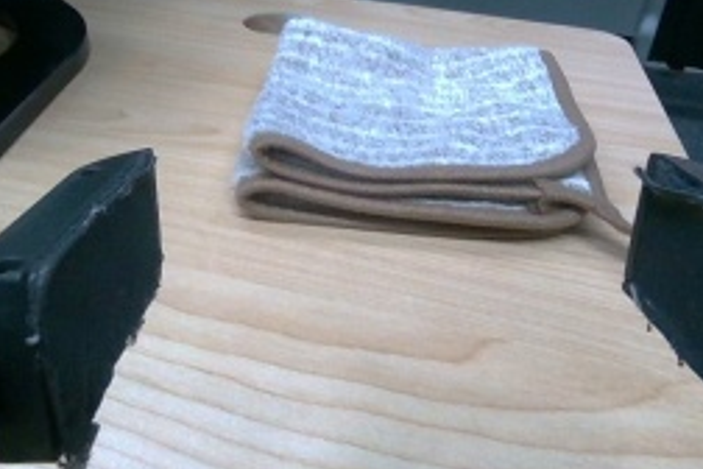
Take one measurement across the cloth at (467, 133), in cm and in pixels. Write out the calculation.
Real size ≈ 13.9 cm
Edges: (251, 116), (593, 143)
Size in the image = √((593 − 251)² + (143 − 116)²) = 343 px
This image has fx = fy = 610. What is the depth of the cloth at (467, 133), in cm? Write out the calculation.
Distance from the camera = focal length × real size / size in the image = 610 × 13.9 / 343 = 24.7 cm
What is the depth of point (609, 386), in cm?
17.7
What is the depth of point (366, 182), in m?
0.233
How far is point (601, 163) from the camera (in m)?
0.292
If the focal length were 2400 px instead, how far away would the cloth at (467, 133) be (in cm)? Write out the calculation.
Distance from the camera = focal length × real size / size in the image = 2400 × 13.9 / 343 = 97.3 cm
